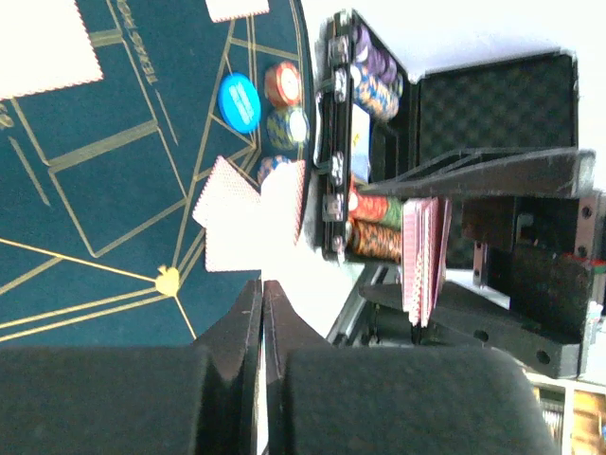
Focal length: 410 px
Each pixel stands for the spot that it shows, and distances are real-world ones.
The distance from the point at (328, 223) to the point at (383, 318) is 19 cm.
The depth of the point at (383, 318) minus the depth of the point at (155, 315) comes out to 28 cm.
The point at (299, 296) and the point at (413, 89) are 39 cm apart.
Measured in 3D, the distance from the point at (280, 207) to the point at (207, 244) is 10 cm.
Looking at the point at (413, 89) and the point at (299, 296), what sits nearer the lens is the point at (299, 296).
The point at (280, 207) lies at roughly 41 cm from the camera.
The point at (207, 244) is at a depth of 33 cm.
